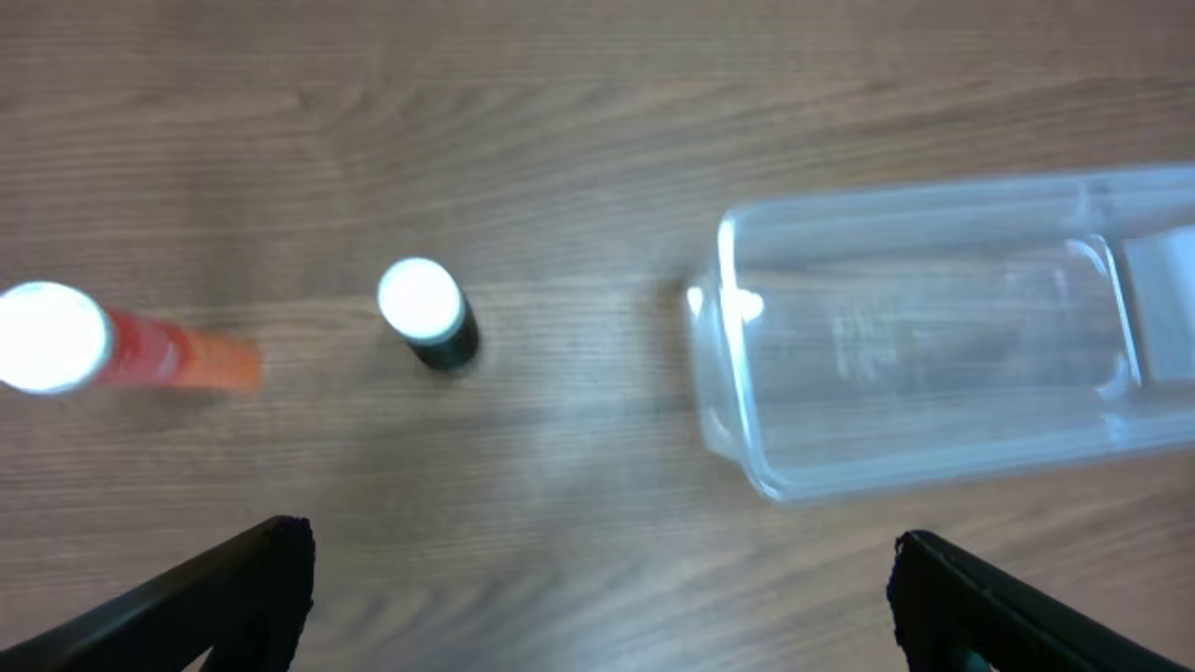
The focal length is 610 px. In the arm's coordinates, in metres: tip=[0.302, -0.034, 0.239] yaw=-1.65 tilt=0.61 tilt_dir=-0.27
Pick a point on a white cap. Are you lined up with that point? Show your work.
White cap: pixel (56, 342)
Going straight down, the gripper lands at: (538, 459)
Offset right in the picture ≈ -0.160 m
Offset up in the picture ≈ 0.044 m
Picture right, in the arm's axes = (cos(yaw), sin(yaw)) = (cos(-1.65), sin(-1.65)) = (-0.079, -0.997)
Picture up, in the arm's axes = (-sin(yaw), cos(yaw)) = (0.997, -0.079)
Move = offset right × picture right + offset up × picture up = -0.160 × (-0.079, -0.997) + 0.044 × (0.997, -0.079) = (0.057, 0.156) m
Goal = tip + move = (0.302, -0.034) + (0.057, 0.156) = (0.359, 0.122) m
Distance to move = √(0.057² + 0.156²) = 0.166 m
Lined up (within 0.02 m)? 0.166 ≥ 0.02, so no
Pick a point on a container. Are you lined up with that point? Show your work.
Container: pixel (943, 325)
Going straight down, the gripper lands at: (538, 459)
Offset right in the picture ≈ 0.251 m
Offset up in the picture ≈ 0.082 m
Picture right, in the arm's axes = (cos(yaw), sin(yaw)) = (cos(-1.65), sin(-1.65)) = (-0.079, -0.997)
Picture up, in the arm's axes = (-sin(yaw), cos(yaw)) = (0.997, -0.079)
Move = offset right × picture right + offset up × picture up = 0.251 × (-0.079, -0.997) + 0.082 × (0.997, -0.079) = (0.062, -0.257) m
Goal = tip + move = (0.302, -0.034) + (0.062, -0.257) = (0.364, -0.291) m
Distance to move = √(0.062² + (-0.257)²) = 0.264 m
Lined up (within 0.02 m)? 0.264 ≥ 0.02, so no
